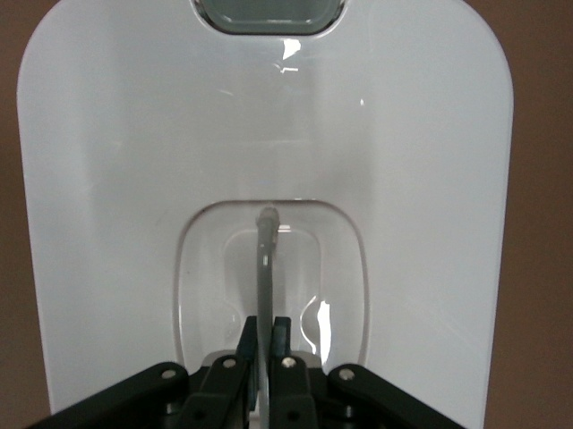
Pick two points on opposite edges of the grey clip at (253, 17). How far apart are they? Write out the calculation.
Real size ≈ 5.9 cm
Endpoints: (202, 17), (337, 17)
Size in the image = 337 - 202 = 135 px
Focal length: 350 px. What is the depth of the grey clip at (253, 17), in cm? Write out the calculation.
Depth = focal length * real size / size in the image = 350 * 5.9 / 135 = 15.3 cm
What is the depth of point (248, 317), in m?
0.162
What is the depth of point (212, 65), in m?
0.154
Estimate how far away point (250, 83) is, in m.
0.155
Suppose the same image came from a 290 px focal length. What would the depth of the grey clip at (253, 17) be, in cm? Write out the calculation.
Depth = focal length * real size / size in the image = 290 * 5.9 / 135 = 12.7 cm
